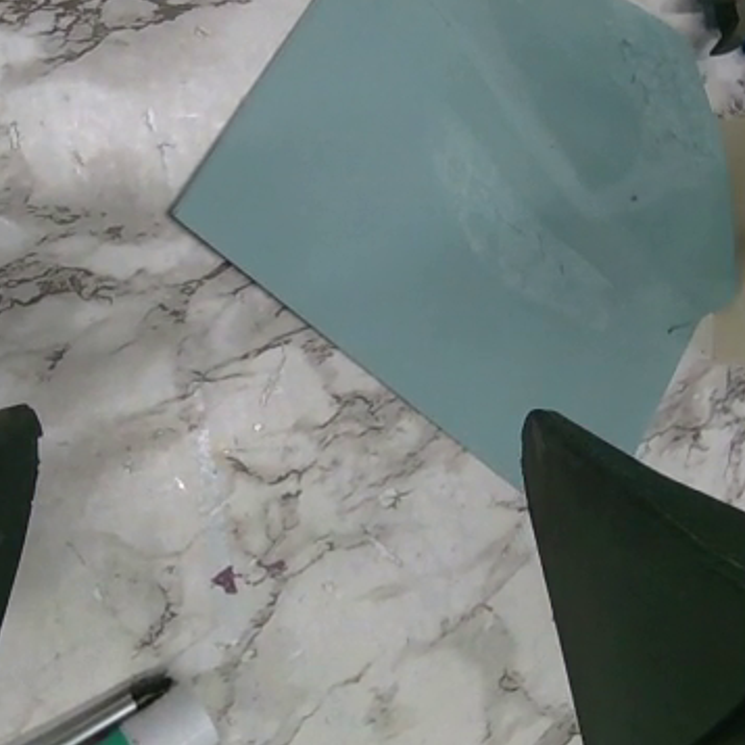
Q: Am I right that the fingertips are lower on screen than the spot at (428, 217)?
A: yes
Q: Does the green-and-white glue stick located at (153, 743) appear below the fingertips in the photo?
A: yes
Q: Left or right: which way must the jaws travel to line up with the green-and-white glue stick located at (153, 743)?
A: left
